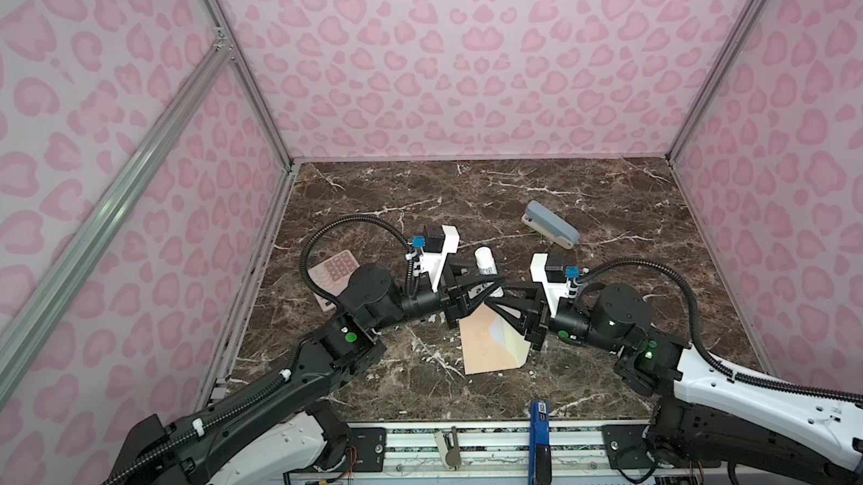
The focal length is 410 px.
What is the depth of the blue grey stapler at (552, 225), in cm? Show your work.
Real span ≈ 15.0 cm
Endpoints: (525, 209), (578, 241)
Span in the image = √((578 - 525)² + (241 - 209)²) = 62 px
Depth = focal length × real span / span in the image = 410 × 15.0 / 62 = 99.2 cm
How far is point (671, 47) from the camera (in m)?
0.99
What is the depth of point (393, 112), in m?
1.15
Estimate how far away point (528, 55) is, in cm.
101.9
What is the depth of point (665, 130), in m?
1.20
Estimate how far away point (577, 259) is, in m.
1.01
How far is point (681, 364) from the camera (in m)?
0.54
